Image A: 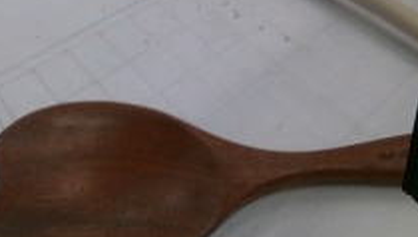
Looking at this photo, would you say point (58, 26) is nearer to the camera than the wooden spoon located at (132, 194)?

No

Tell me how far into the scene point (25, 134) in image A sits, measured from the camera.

16.1 cm

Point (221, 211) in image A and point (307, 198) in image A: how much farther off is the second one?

2.4 cm

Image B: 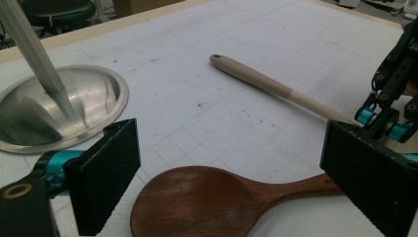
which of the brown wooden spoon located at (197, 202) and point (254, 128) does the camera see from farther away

Point (254, 128)

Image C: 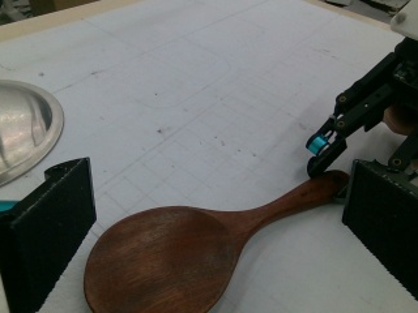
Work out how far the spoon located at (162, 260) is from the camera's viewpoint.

17.1 cm

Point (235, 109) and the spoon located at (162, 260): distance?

18.1 cm

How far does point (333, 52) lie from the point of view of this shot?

43.3 cm

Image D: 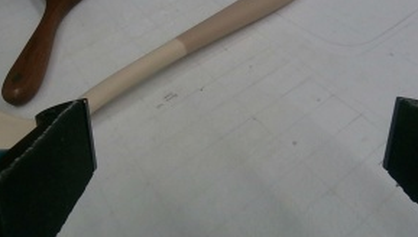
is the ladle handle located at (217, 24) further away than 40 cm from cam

No

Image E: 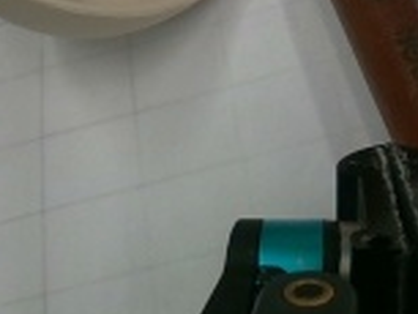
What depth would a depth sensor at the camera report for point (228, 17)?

15.2 cm

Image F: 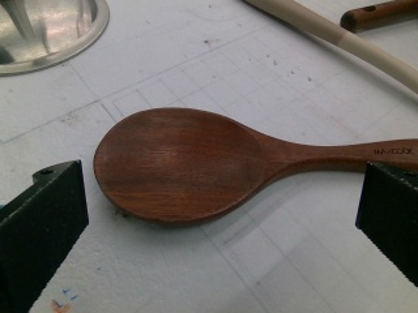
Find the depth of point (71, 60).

20.8 cm

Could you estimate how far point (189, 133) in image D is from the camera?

18.8 cm

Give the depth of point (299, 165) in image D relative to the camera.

16.9 cm

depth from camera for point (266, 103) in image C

31.7 cm

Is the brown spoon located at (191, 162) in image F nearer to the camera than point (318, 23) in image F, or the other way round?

The brown spoon located at (191, 162) in image F

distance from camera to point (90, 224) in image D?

16.2 cm

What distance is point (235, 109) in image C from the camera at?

30.2 cm

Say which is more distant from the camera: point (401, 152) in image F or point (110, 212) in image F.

Point (401, 152) in image F

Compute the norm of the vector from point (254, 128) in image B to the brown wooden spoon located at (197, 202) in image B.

11.0 cm

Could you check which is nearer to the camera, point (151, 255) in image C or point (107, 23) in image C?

Point (151, 255) in image C

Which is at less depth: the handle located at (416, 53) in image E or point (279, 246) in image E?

Point (279, 246) in image E

